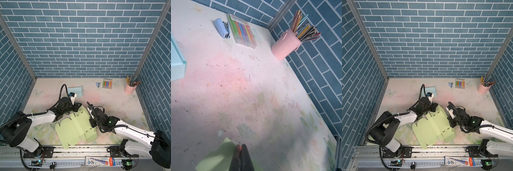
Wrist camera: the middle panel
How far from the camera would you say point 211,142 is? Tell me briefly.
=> Point 211,142 lies at roughly 16.2 cm from the camera.
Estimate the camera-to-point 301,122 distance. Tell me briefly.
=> From the lens, point 301,122 is about 40.8 cm away.
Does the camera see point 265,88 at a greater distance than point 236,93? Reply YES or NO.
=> YES.
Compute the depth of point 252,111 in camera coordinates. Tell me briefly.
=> Relative to the camera, point 252,111 sits at a depth of 26.4 cm.
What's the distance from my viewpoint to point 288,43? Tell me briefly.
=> Seen from the camera, point 288,43 lies at a depth of 50.0 cm.
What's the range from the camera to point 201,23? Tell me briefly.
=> The depth of point 201,23 is 29.3 cm.
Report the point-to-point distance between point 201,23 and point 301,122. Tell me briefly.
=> The vector from point 201,23 to point 301,122 has a length of 49.0 cm.
